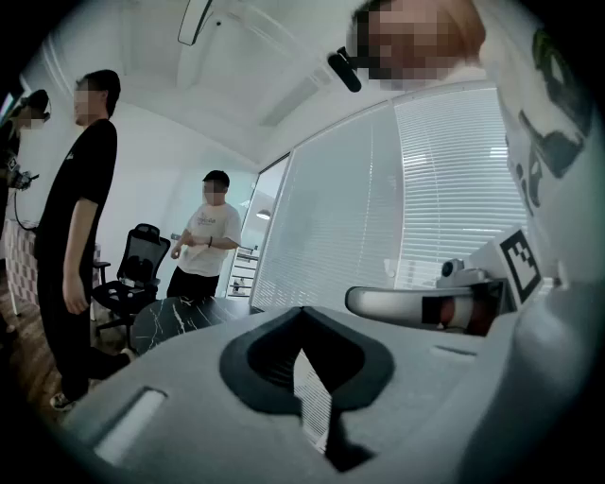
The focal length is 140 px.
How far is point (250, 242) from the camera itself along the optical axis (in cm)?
251.1

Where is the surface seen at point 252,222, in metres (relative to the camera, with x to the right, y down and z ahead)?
(-0.918, -0.317, 2.527)

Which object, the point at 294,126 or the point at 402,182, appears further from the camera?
the point at 294,126

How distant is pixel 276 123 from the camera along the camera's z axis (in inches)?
93.38

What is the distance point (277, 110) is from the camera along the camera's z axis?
2.114 metres

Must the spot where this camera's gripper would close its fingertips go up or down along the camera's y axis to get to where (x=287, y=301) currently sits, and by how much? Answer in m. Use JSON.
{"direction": "down", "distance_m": 0.373}

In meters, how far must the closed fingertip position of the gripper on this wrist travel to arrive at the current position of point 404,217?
0.668

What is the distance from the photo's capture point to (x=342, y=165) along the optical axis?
0.933 metres

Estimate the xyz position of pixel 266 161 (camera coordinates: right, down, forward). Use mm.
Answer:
(-598, -1284, 2114)

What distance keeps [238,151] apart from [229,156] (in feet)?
0.661

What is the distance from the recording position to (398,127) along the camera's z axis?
664 millimetres

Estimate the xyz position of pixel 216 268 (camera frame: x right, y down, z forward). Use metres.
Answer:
(-0.699, 0.235, 1.034)

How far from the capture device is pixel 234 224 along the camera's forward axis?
103.3 cm

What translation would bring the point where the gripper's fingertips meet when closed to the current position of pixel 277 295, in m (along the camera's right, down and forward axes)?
(-0.201, 0.370, 0.922)

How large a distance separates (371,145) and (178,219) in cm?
221.7

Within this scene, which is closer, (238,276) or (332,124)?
(332,124)

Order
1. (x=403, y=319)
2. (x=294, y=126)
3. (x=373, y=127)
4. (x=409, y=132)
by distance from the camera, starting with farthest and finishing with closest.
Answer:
(x=294, y=126) → (x=373, y=127) → (x=409, y=132) → (x=403, y=319)

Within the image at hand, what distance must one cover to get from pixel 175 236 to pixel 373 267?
2.128 metres

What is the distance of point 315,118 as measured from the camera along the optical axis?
1438 millimetres

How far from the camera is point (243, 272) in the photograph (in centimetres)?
246.6

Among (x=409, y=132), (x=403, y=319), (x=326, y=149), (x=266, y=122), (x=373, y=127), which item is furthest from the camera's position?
(x=266, y=122)

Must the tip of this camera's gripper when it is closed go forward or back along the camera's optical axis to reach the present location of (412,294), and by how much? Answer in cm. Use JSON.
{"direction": "back", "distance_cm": 2.7}

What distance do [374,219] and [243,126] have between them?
2.698 m

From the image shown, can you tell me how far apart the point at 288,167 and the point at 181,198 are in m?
1.465

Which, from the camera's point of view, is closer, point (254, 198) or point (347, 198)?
point (347, 198)

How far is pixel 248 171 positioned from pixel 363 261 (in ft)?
7.358

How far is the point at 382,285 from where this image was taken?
1.859ft
